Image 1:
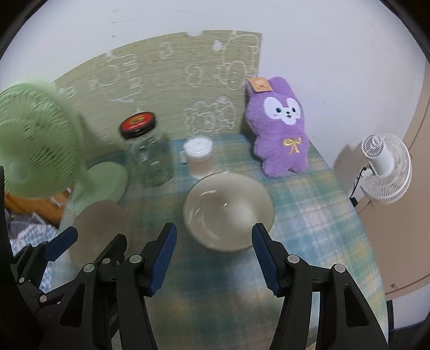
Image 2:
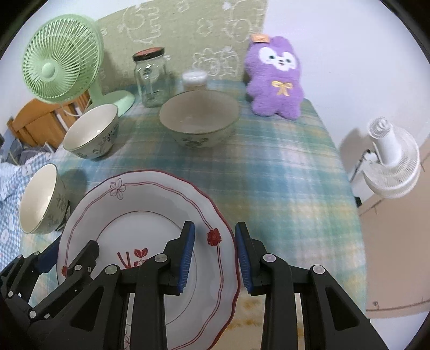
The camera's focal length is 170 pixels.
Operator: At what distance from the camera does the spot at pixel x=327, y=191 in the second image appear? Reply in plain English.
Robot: The estimated depth of the spot at pixel x=327, y=191 in the second image from the camera is 23.6 cm.
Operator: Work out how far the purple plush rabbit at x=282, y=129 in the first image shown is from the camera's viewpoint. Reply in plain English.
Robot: The depth of the purple plush rabbit at x=282, y=129 in the first image shown is 29.0 cm.
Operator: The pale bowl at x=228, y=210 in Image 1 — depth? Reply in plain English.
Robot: Measured from the camera, the pale bowl at x=228, y=210 in Image 1 is 26.6 cm away.
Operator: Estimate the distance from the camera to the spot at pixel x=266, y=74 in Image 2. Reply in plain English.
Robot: The z-distance from the camera to the spot at pixel x=266, y=74 in Image 2 is 27.7 cm.
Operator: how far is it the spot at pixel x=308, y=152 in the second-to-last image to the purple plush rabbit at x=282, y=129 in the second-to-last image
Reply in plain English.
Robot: Going straight from the spot at pixel x=308, y=152 in the second-to-last image to the purple plush rabbit at x=282, y=129 in the second-to-last image covers 15.9 cm.
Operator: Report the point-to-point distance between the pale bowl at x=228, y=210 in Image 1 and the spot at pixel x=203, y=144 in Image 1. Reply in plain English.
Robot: Taking depth into account, the pale bowl at x=228, y=210 in Image 1 and the spot at pixel x=203, y=144 in Image 1 are 12.8 cm apart.
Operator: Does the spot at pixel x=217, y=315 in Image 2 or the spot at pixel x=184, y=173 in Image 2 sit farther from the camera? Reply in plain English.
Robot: Comparing the spot at pixel x=184, y=173 in Image 2 and the spot at pixel x=217, y=315 in Image 2, the more distant object is the spot at pixel x=184, y=173 in Image 2.
